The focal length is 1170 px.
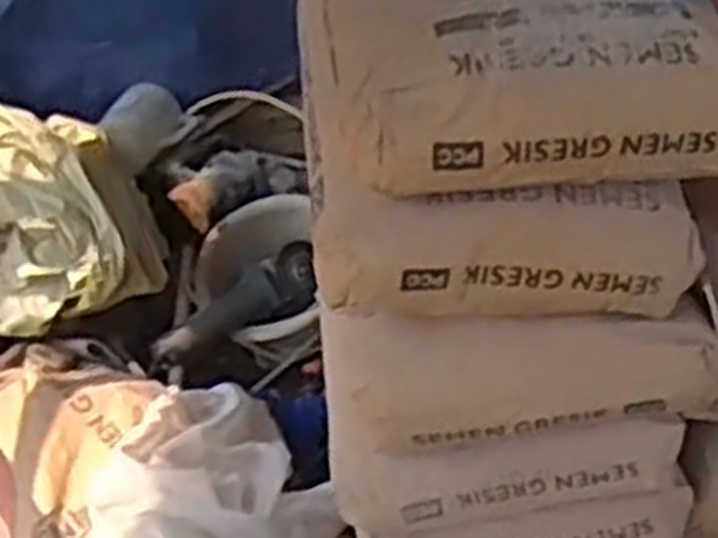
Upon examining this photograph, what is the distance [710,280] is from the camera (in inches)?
44.52

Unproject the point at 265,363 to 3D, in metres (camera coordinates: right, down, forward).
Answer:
(-0.139, 0.141, 1.773)

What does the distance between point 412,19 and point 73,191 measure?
699 millimetres

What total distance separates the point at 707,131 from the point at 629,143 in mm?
70

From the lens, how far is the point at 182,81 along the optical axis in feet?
6.429

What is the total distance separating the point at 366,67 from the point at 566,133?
17.8 centimetres

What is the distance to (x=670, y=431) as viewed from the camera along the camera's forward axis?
1.196 m

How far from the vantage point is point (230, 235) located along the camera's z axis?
182.0 cm

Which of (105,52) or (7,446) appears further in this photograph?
(105,52)

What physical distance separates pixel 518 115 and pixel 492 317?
204 millimetres

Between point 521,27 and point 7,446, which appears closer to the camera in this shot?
point 521,27

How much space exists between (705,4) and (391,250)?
340 millimetres

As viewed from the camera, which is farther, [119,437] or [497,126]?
[119,437]

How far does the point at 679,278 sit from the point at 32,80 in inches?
46.43

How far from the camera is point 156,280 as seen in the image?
1.647 m

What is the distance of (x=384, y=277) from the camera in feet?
3.306

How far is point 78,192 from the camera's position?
1542mm

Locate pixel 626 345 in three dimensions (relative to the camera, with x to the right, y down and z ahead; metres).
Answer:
(0.253, 0.072, 1.092)

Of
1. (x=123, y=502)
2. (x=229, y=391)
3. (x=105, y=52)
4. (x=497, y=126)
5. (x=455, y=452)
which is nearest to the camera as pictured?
(x=497, y=126)

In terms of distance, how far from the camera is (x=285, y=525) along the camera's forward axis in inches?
55.61

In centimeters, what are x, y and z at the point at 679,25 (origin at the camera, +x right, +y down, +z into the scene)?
(27.0, -20.6, 96.9)

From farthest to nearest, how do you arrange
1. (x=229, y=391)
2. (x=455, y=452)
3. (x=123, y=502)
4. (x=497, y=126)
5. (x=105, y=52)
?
(x=105, y=52) > (x=229, y=391) > (x=123, y=502) > (x=455, y=452) > (x=497, y=126)

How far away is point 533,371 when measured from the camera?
110.0 cm
